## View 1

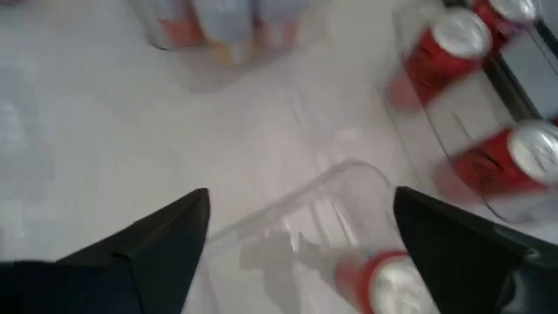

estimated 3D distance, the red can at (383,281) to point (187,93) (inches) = 13.3
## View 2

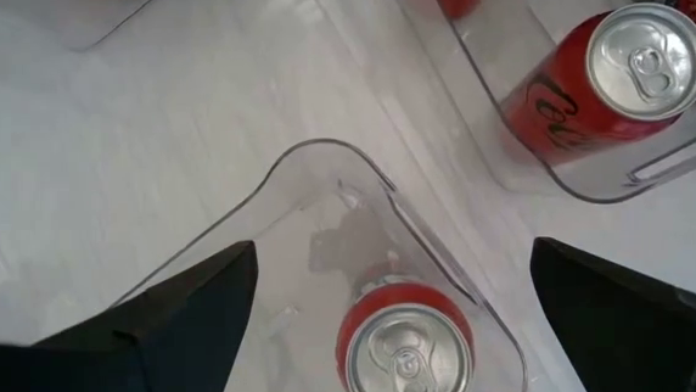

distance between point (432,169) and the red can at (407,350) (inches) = 6.6
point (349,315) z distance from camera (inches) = 7.2
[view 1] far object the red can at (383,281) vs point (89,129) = point (89,129)
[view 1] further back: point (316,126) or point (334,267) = point (316,126)
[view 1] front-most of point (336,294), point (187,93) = point (336,294)
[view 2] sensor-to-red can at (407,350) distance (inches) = 6.7
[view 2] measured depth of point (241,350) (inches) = 12.0
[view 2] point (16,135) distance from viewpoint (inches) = 12.8
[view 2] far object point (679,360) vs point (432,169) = point (432,169)
